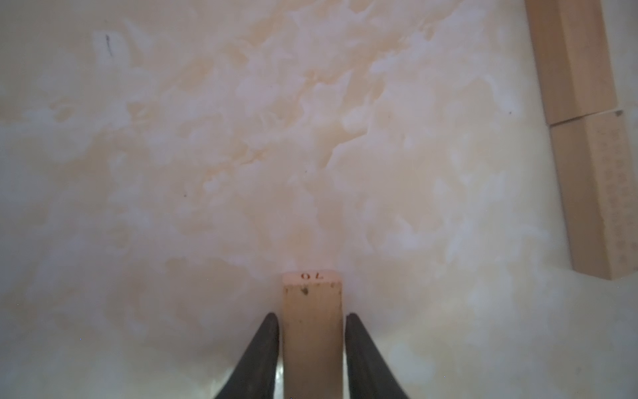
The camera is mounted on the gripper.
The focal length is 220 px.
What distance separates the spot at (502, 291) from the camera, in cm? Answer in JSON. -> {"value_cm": 11.7}
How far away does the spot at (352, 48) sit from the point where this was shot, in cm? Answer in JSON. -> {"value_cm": 10.6}
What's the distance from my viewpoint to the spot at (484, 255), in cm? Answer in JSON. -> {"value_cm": 11.6}
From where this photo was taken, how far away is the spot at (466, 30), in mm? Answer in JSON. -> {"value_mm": 114}
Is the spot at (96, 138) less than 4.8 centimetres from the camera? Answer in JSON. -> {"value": false}
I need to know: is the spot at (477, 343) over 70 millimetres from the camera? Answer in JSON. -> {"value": true}
